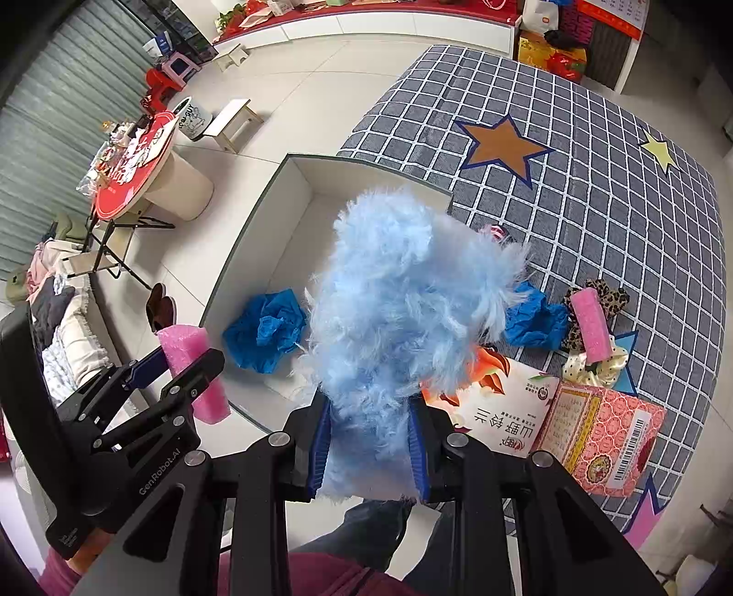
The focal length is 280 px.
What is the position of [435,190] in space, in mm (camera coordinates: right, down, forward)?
(64, -118, 251)

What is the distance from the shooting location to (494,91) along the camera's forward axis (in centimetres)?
34.9

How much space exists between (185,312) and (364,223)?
52.35 inches

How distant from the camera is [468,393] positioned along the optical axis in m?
0.24

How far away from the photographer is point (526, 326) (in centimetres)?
25.2

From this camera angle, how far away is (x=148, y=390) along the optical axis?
3.671 ft

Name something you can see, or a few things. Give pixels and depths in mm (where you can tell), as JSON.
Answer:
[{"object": "pink box", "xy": [600, 440]}, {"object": "printed bag", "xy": [500, 404], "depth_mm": 229}, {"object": "pink foam sponge", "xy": [183, 345], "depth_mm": 155}, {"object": "fluffy light-blue plush", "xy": [408, 312], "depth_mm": 105}, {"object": "grey checked rug", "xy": [596, 184], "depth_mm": 286}]

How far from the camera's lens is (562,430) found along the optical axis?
18.0 centimetres

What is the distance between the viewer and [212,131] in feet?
3.57

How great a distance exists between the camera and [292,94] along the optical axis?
1.24 meters

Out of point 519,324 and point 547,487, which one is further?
point 519,324

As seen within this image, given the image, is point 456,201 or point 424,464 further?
point 456,201

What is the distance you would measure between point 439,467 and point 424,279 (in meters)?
0.07

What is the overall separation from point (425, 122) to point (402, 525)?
77.0 centimetres

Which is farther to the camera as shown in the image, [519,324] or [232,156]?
[232,156]

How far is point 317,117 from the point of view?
113.6 centimetres

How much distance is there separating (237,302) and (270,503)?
1.016 ft

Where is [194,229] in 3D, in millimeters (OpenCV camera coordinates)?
(-904, -431, 1207)
